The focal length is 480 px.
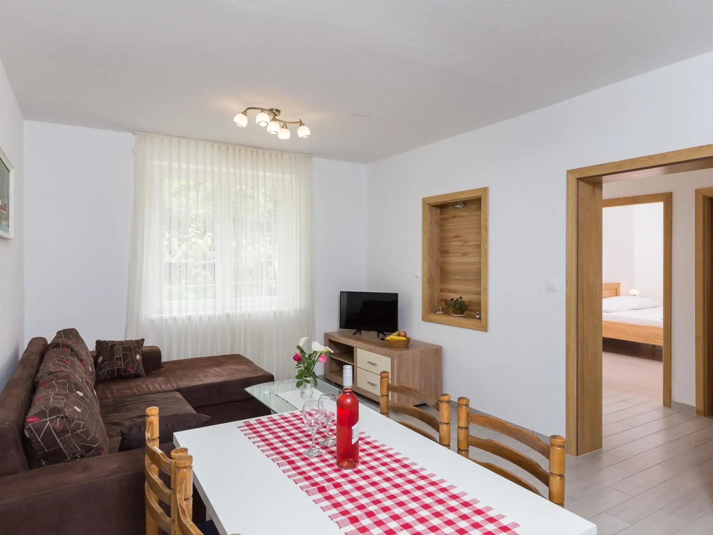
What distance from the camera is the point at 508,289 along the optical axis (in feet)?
13.5

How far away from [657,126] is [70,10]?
340 centimetres

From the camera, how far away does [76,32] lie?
2570 millimetres

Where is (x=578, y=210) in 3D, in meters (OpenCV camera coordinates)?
(1.66, -0.42, 3.55)

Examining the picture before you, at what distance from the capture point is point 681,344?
4.57 meters

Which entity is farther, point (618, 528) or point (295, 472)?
point (618, 528)

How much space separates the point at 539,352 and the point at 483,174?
1.65 m

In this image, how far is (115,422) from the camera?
2.98 metres

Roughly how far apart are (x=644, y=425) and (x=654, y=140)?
8.39 feet

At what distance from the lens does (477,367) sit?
14.5 ft

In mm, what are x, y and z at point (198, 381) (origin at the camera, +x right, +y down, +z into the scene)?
(-1285, 924, 3888)

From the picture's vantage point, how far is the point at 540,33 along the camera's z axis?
254cm

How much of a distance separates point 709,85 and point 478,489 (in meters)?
2.76

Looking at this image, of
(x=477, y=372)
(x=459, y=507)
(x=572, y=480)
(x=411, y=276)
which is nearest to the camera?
(x=459, y=507)

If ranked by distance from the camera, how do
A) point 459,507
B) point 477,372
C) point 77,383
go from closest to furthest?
point 459,507
point 77,383
point 477,372

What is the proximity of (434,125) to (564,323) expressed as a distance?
2.04 m

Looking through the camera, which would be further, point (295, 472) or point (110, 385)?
point (110, 385)

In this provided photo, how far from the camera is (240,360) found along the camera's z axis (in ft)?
15.1

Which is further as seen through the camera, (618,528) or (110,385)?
(110,385)

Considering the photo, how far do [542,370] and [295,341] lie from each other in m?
2.80

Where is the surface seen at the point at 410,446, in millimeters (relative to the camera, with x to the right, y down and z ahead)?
(201, 663, 1760)

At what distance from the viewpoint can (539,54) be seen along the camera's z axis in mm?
2798

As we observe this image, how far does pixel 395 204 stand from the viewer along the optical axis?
552 centimetres
